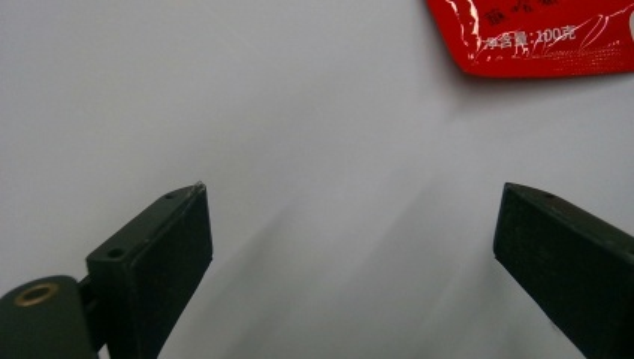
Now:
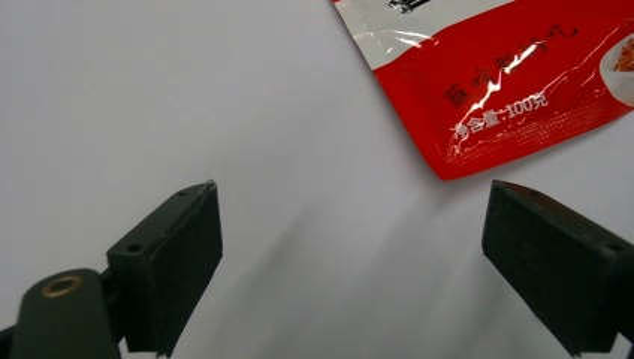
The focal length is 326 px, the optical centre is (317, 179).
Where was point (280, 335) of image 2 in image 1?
[336, 246]
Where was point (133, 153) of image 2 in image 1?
[181, 81]
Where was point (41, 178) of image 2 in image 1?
[84, 99]
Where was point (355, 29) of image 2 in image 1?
out of view
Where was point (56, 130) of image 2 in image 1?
[97, 56]
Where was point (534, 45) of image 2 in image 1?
out of view
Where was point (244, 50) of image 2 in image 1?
out of view
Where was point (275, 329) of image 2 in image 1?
[331, 241]
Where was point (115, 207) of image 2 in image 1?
[164, 128]
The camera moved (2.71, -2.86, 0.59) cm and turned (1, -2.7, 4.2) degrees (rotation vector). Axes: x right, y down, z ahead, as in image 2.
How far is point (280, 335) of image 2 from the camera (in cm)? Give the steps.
Same point in image 1: (336, 246)
Lens distortion: small
With the camera's turn undone = (336, 246) rotated by (-1, 2.7, -4.2) degrees = (357, 250)
Disparity in y = 250 - 335 = -85 px
Pixels from centre = 250 - 179 = 71 px
Depth = (focal length · move down - pixels from centre · move ahead) / disparity = (326 · (-2.86) - 71 · 0.59) / (-85) = (-932.36 - 41.89) / (-85) = -974.25 / (-85) = 11.5 cm
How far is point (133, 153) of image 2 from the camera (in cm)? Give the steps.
Same point in image 1: (181, 81)
Lens distortion: small
With the camera's turn undone = (181, 81) rotated by (-1, 2.7, -4.2) degrees = (193, 98)
Disparity in x = 193 - 133 = 60 px
Pixels from centre = 193 - 317 = -124 px
Depth = (focal length · move right - pixels from centre · move ahead) / disparity = (326 · 2.71 - (-124) · 0.59) / 60 = (883.46 - (-73.16)) / 60 = 956.62 / 60 = 15.9 cm
